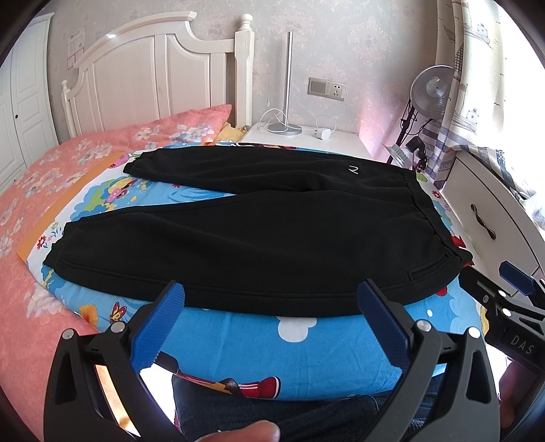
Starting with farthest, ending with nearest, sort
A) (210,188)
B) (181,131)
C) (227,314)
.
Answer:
(181,131)
(210,188)
(227,314)

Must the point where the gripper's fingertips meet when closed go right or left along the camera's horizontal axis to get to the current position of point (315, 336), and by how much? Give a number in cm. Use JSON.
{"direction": "right", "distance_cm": 5.3}

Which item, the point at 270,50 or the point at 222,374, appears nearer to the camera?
the point at 222,374

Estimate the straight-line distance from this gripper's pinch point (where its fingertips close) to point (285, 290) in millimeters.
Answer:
138

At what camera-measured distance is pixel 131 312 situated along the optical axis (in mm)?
224

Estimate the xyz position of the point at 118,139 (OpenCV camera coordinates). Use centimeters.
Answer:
(-74.3, -41.1, 76.4)

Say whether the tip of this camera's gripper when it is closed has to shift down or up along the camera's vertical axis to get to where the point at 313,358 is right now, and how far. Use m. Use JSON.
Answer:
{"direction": "down", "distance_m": 0.120}

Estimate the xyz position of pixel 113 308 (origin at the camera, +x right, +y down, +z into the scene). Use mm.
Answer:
(-228, 122, 223)

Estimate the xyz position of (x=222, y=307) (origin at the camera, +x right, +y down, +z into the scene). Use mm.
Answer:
(-61, 104, 243)

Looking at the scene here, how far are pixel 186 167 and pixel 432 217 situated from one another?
598 millimetres

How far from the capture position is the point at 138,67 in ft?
2.35

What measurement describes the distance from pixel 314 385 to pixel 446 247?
1.138ft

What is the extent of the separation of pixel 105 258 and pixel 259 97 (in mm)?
918

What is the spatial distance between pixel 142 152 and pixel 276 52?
712mm

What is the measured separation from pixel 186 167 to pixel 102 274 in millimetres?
338

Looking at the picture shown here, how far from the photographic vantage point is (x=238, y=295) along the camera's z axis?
25.1 cm

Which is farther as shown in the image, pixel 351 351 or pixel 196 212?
pixel 196 212

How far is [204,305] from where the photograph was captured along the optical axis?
0.798ft

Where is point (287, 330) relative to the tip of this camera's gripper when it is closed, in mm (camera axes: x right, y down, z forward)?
(20, 93, 100)

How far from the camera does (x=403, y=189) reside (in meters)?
0.43

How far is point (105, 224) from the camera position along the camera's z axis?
0.33 m

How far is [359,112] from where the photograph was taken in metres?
0.84

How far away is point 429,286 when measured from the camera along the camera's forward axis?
0.26m

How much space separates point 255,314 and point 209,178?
31.2cm

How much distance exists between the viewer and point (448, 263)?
277mm

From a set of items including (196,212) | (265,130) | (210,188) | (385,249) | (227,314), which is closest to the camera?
(227,314)

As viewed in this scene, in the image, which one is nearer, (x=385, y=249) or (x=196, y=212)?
(x=385, y=249)
